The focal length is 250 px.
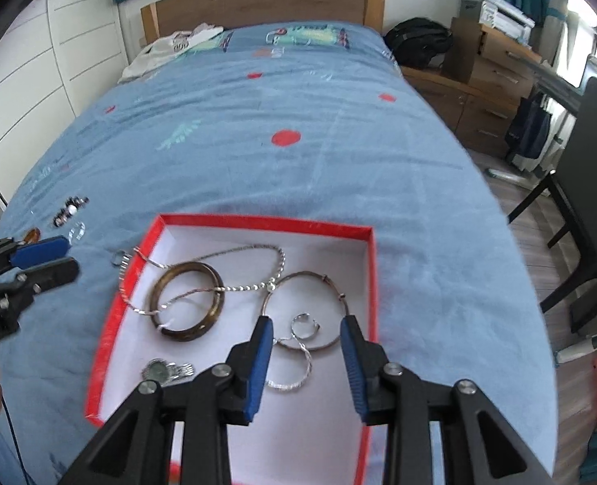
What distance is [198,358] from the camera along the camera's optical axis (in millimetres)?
173

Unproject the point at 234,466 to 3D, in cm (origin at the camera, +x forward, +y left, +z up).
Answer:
(12.0, 4.8, -15.8)

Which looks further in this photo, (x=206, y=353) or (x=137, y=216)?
(x=137, y=216)

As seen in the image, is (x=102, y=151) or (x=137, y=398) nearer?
(x=137, y=398)

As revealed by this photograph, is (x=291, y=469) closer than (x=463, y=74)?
Yes

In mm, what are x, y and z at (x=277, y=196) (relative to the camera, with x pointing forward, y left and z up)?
(268, 22, 50)

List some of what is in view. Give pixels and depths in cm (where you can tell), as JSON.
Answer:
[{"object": "dark bangle", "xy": [187, 301]}, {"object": "bed", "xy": [293, 104], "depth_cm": 43.1}, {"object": "dark chair", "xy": [596, 185]}, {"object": "wooden headboard", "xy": [261, 2]}, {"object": "thin hoop", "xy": [305, 308]}, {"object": "black bag", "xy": [420, 38]}]

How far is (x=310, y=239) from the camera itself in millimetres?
216

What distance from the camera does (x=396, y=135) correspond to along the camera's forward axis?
0.36 metres

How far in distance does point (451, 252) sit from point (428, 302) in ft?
0.23

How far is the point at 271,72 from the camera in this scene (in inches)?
22.99

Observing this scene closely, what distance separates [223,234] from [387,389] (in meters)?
0.20

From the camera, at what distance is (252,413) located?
63mm

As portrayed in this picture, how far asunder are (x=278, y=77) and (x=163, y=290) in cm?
58.1

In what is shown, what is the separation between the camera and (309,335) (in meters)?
0.18

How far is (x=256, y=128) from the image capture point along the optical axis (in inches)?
14.78

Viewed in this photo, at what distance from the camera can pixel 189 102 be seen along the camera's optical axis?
1.572ft

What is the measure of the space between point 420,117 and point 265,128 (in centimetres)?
32.1
